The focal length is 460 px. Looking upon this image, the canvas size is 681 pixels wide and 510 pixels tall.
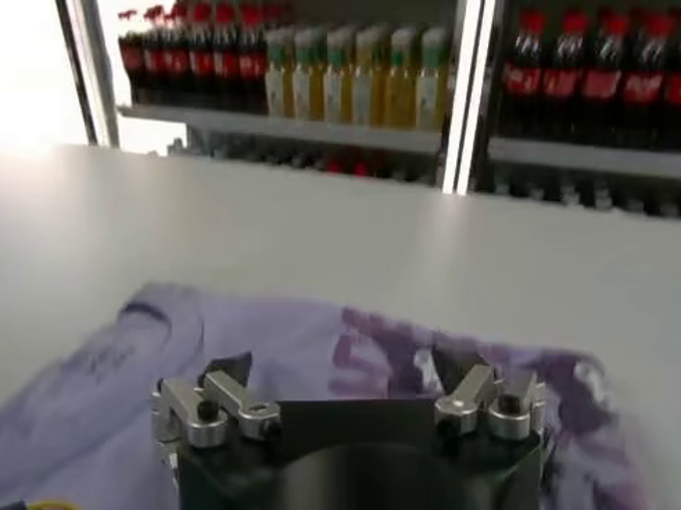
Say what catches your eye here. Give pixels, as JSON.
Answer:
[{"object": "shirt", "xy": [160, 370]}]

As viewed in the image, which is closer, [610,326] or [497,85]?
[610,326]

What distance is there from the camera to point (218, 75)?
1144 millimetres

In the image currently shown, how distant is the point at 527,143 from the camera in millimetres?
962

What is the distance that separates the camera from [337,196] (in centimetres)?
51.6

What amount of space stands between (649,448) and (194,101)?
1224 mm

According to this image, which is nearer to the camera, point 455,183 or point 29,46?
point 455,183

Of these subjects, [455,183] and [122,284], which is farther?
[455,183]

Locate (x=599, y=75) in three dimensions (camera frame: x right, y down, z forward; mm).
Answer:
(498, -345, 890)

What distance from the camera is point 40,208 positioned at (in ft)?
1.581

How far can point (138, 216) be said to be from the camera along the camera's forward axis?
0.466 meters

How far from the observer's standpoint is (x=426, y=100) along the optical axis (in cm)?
100.9

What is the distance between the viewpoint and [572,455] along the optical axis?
224 mm

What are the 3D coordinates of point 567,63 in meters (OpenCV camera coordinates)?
(0.442, -0.374, 0.902)

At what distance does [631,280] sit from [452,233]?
15.0 centimetres

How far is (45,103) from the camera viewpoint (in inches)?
87.71

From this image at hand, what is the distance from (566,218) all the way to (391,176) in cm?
78.1

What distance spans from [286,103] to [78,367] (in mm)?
962
